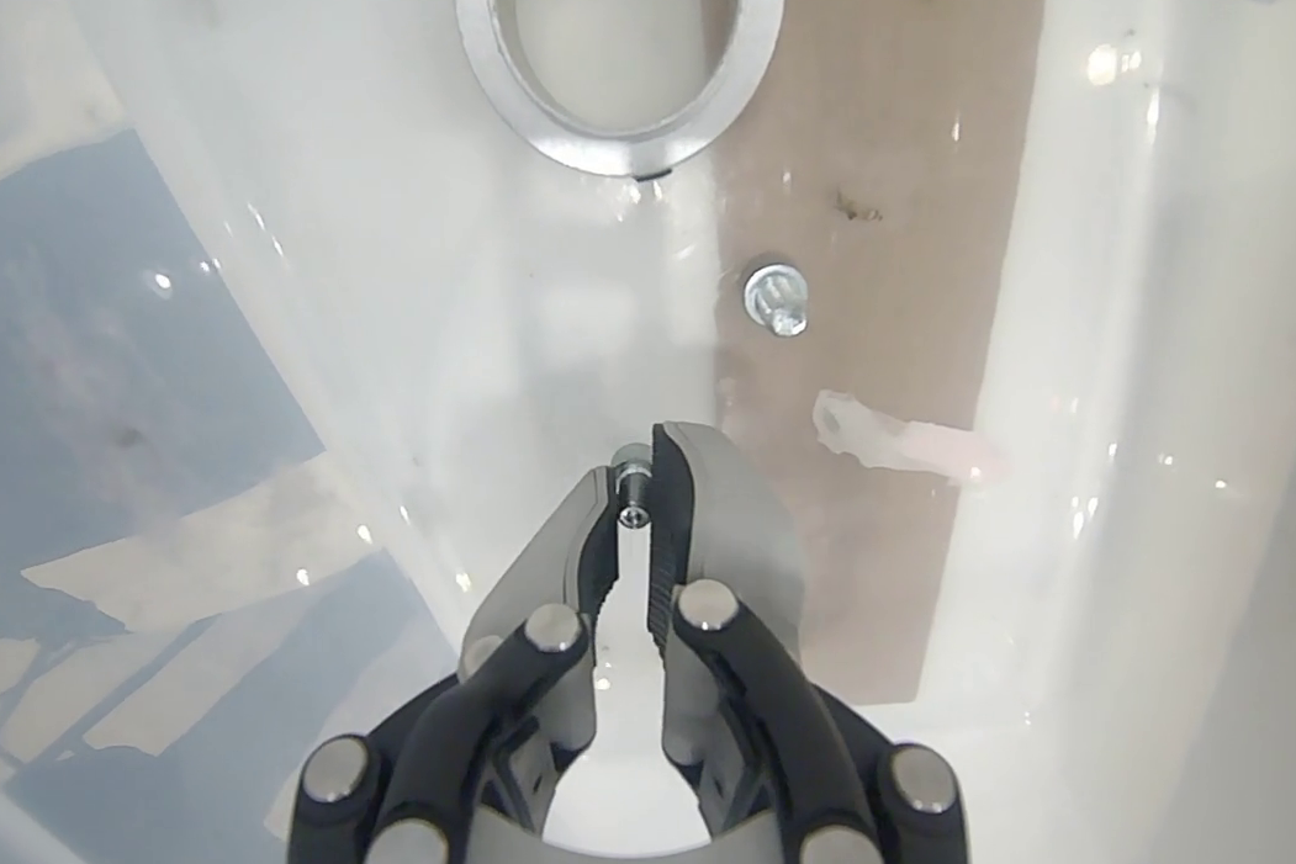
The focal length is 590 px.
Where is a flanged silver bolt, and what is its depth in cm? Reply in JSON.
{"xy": [776, 298], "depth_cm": 12.1}
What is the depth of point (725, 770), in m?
0.083
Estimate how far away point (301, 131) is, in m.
0.106
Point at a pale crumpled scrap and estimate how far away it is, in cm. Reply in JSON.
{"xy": [906, 443], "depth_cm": 14.2}
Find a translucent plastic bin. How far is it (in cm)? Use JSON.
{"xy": [1167, 457], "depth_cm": 14.5}
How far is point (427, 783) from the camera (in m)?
0.066
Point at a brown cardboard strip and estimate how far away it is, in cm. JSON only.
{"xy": [892, 212], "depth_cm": 11.6}
